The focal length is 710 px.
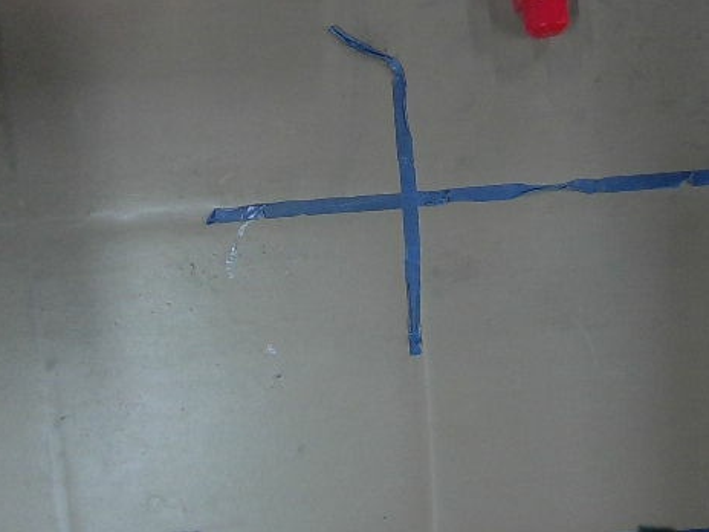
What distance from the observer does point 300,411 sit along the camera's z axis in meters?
0.472

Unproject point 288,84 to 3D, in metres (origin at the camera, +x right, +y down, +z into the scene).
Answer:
(-0.042, -0.115, 0.456)

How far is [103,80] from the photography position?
0.459 metres

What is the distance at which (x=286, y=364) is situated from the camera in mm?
470

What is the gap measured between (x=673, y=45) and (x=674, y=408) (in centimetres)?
23.5

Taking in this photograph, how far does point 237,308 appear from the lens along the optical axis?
46.8cm

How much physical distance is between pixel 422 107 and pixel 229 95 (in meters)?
0.123

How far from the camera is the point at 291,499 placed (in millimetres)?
477

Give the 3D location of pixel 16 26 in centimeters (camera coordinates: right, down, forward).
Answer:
(-21.5, -15.2, 45.7)

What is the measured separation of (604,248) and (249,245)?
23.0 cm

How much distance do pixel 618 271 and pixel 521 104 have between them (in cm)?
12.5

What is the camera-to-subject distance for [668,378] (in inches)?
18.33

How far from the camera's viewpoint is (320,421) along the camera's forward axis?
0.473 meters

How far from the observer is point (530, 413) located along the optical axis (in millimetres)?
469

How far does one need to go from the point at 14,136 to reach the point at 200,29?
0.456 ft

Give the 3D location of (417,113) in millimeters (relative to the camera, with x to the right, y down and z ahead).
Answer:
(40, -97, 456)

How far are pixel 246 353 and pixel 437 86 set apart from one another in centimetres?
21.3

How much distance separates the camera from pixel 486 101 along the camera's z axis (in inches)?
17.89
